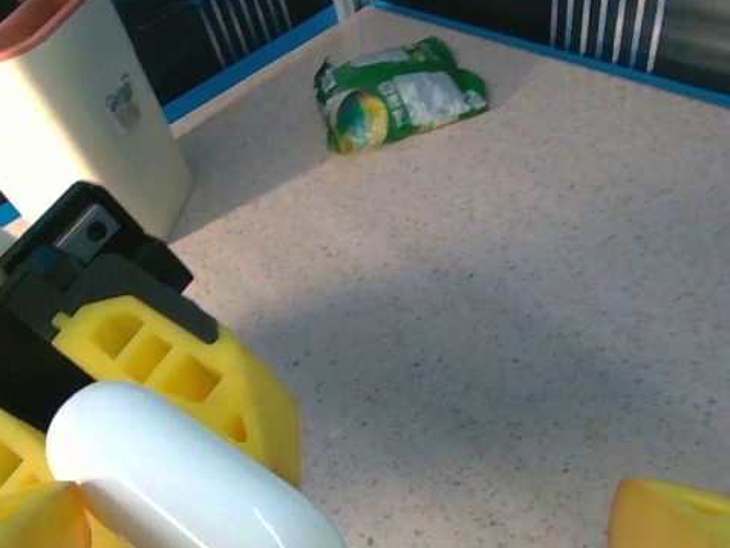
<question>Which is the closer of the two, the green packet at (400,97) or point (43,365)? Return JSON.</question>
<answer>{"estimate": "point (43,365)"}</answer>
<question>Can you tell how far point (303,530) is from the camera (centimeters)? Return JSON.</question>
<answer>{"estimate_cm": 8.5}</answer>
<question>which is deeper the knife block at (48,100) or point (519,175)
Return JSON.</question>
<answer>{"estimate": "point (519,175)"}</answer>
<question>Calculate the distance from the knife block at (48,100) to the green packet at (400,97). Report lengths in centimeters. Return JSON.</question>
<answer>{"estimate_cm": 30.3}</answer>
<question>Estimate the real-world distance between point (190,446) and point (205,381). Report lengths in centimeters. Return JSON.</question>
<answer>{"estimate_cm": 3.8}</answer>
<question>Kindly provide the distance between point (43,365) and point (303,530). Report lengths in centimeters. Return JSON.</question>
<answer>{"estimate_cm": 9.4}</answer>
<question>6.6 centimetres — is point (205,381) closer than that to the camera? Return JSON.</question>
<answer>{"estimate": false}</answer>
